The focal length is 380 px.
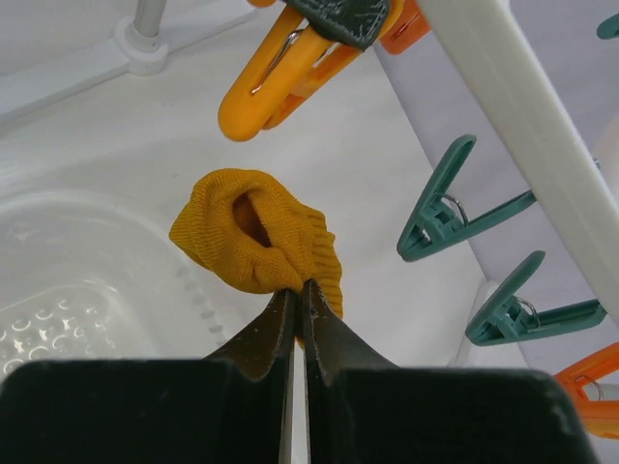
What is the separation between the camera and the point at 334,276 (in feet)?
0.483

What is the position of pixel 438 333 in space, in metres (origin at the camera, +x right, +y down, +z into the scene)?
(0.197, 0.151, 0.576)

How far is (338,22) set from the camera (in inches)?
3.90

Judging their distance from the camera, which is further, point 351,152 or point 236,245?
point 351,152

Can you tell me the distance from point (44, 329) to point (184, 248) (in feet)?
0.930

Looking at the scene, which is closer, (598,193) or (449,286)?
(598,193)

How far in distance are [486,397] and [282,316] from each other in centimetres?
7.3

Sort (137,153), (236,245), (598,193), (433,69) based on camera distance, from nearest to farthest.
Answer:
(598,193) → (236,245) → (137,153) → (433,69)

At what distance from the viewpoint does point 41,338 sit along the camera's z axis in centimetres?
32.5

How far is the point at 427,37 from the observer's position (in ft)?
1.957

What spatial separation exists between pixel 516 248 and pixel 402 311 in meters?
0.229

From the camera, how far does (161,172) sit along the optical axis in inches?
16.31

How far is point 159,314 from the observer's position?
0.347m

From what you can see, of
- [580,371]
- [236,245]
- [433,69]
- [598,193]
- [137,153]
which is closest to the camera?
[598,193]

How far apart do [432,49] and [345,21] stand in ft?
1.913

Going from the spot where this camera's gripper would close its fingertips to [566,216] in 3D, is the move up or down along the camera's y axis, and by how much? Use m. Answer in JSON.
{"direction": "up", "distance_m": 0.026}

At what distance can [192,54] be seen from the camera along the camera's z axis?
468mm

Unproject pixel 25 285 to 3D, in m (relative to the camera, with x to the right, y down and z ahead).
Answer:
(-0.243, 0.043, 0.320)

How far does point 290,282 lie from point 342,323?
0.123ft

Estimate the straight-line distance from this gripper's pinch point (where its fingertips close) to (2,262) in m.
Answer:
0.251

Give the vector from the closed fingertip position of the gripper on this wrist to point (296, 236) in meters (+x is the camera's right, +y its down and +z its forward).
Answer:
(-0.001, -0.020, -0.012)

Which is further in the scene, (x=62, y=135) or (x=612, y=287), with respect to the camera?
(x=62, y=135)

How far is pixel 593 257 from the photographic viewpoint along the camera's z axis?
0.112 m

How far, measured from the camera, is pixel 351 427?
1.28 inches

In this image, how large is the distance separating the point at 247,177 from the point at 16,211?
0.185m

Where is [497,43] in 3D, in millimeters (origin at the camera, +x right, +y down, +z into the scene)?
(44, -45, 87)

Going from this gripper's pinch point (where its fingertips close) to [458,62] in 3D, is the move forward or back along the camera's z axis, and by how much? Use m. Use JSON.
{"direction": "back", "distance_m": 0.054}
